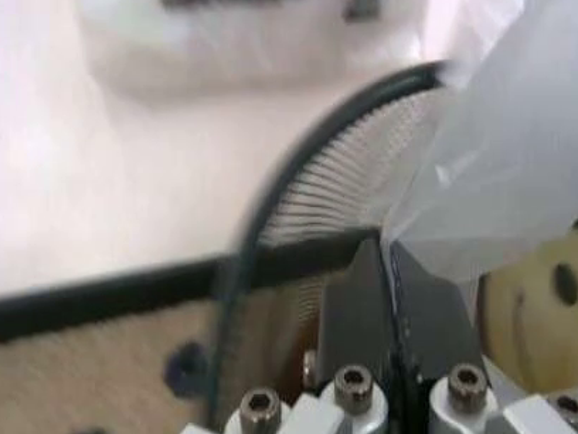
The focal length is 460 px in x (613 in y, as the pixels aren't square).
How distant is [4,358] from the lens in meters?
0.534

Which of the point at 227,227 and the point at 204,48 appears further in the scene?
the point at 227,227

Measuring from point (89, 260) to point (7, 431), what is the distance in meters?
0.149

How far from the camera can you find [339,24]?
0.430 m

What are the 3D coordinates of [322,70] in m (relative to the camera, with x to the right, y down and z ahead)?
(0.034, -0.105, 0.453)

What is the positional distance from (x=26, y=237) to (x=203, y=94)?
210 millimetres

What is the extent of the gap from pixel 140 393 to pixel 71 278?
0.120 meters

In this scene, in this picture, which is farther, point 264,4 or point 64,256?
point 64,256

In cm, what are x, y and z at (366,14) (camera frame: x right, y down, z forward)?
(7.2, -13.8, 43.1)

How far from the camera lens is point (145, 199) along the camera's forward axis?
0.497 meters

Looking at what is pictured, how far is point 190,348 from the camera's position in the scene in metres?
0.541

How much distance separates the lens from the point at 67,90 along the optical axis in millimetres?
425

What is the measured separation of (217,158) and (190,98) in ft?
0.197

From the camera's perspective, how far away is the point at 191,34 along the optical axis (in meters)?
0.404

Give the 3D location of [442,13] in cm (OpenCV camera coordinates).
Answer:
(15.9, -15.6, 47.2)

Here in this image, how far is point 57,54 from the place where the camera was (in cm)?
40.8

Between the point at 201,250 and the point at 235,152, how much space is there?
10.7cm

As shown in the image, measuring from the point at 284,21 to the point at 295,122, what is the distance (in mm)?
94

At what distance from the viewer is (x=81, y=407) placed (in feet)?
1.643

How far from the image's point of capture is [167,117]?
458 millimetres

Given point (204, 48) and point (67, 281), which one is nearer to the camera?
point (204, 48)
